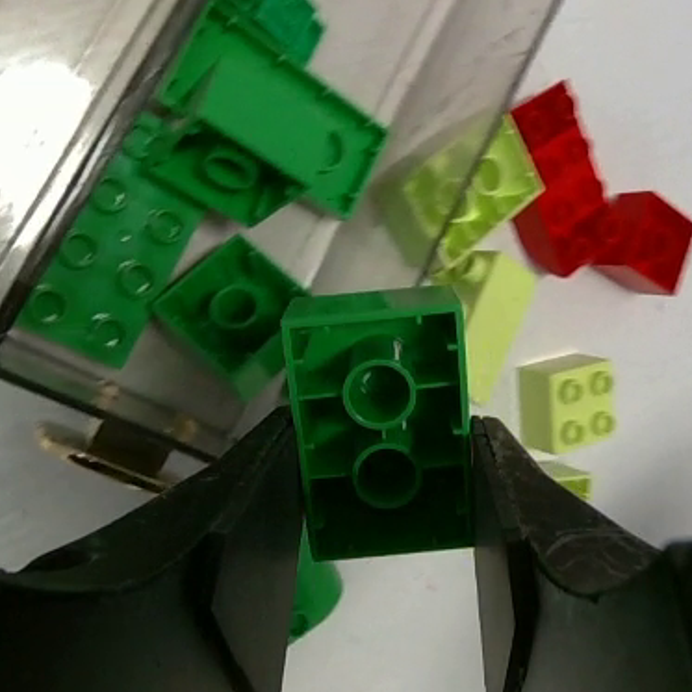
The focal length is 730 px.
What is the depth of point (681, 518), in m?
0.350
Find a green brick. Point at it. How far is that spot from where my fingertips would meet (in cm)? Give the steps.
Where the fingertips would meet: pixel (390, 430), depth ≈ 14.9 cm
Green brick: pixel (227, 305), depth ≈ 19.5 cm
Forward = object depth − fingertip depth = 19.5 − 14.9 = 4.6 cm
Right of the fingertips ≈ -4.5 cm
Down from the fingertips ≈ -2.8 cm
Total distance = √(forward² + right² + down²) = √(4.6² + (-4.5)² + (-2.8)²) = 7.0 cm
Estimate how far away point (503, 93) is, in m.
0.194
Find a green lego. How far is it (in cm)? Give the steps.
Location: (375, 358)
Edge pixels: (297, 430), (467, 414)
Apparent size = √((467 − 297)² + (430 − 414)²) = 171 px
Actual size ≈ 3.2 cm
Distance from the camera = focal length × actual size ÷ apparent size = 730 × 3.2 ÷ 171 = 13.7 cm
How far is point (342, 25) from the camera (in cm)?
22.7
